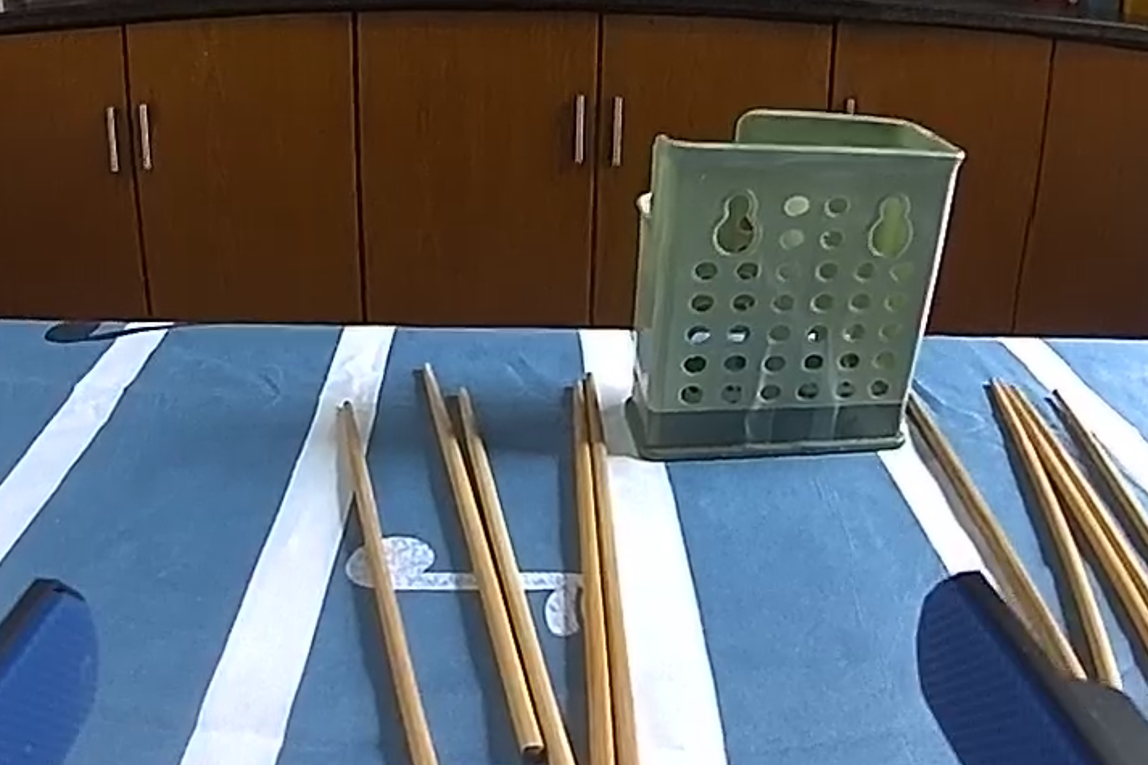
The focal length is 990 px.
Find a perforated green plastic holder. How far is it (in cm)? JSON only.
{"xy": [789, 242], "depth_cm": 40.2}
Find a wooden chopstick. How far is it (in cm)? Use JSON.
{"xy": [351, 437], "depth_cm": 44.8}
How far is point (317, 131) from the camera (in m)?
1.552
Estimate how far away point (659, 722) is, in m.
0.288
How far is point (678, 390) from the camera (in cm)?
43.0
